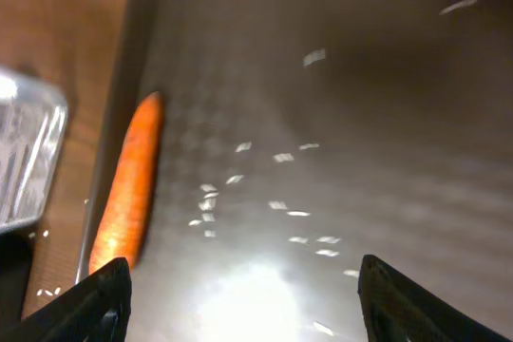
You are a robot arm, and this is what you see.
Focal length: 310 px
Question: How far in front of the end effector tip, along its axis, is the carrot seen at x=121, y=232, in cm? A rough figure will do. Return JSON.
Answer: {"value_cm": 9}

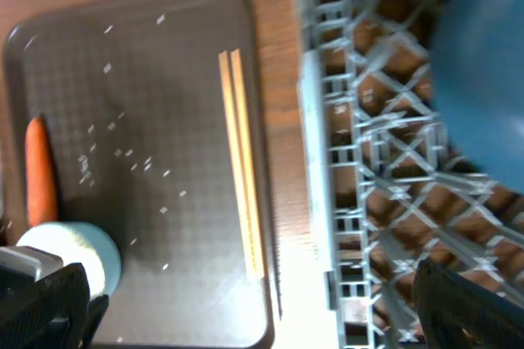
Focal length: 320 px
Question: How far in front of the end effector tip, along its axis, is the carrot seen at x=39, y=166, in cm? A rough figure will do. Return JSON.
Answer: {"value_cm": 26}

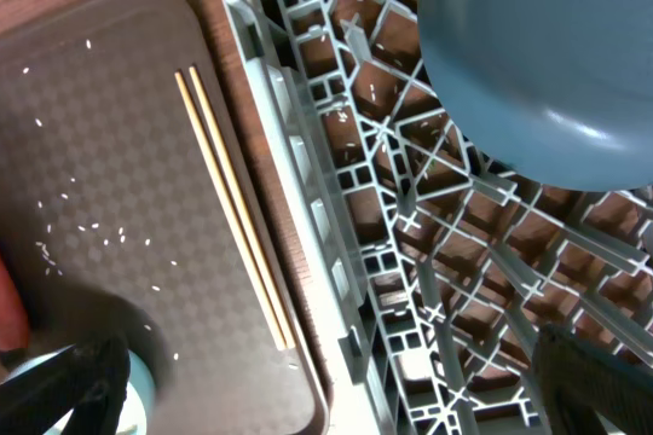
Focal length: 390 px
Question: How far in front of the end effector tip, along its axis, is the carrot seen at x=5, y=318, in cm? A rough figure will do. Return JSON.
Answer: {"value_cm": 20}

